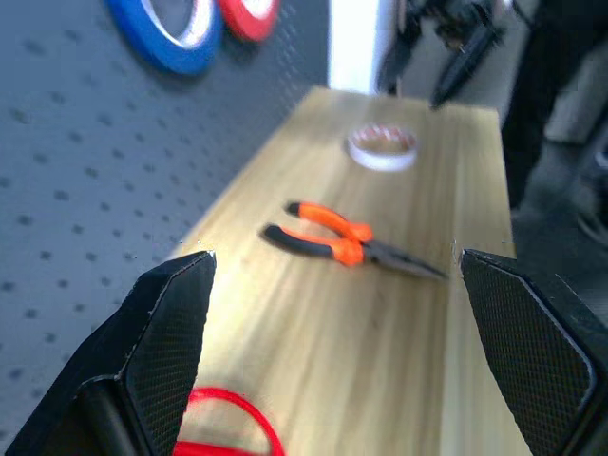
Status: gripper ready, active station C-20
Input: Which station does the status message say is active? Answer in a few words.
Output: Station C-20
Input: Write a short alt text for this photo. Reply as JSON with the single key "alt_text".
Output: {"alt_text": "Gripper camera view of a wooden workbench with a hand tool on it, beside a grey pegboard"}
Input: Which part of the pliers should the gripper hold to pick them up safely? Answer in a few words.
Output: The handles
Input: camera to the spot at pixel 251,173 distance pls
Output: Looks like 42.8 cm.
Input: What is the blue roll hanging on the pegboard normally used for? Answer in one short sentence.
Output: It is normally used for sticking, sealing or wrapping things.
